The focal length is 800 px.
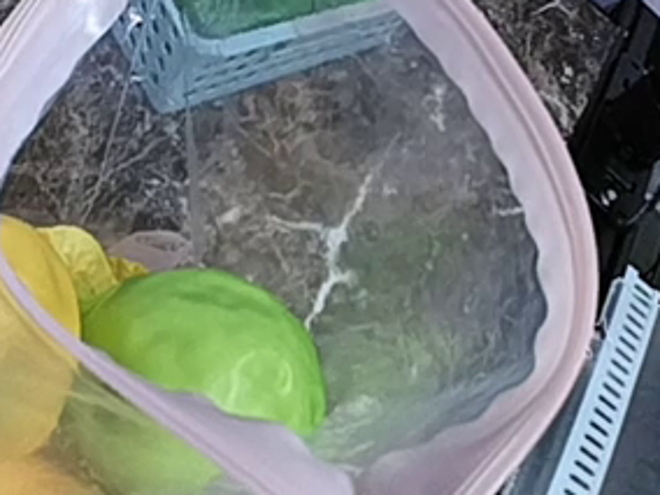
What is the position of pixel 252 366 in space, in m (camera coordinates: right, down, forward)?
(-0.021, 0.033, 0.218)

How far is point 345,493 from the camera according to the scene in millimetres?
96

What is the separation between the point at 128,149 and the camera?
43.7 centimetres

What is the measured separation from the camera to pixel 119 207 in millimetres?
424

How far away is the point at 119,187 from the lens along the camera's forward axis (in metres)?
0.429

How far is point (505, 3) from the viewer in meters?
0.662

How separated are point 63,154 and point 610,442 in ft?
1.287

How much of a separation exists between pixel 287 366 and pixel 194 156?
24.2cm

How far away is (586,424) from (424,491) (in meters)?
0.452

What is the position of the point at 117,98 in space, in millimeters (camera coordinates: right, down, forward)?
(-122, -83, 438)

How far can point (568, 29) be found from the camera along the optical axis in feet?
2.262

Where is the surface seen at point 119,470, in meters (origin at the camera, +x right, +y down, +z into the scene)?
(-0.051, 0.055, 0.186)

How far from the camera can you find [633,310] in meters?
0.572

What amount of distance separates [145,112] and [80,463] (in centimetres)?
28.7

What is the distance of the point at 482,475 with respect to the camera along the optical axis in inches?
3.72

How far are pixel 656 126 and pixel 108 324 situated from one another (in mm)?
507

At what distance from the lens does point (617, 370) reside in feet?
1.770
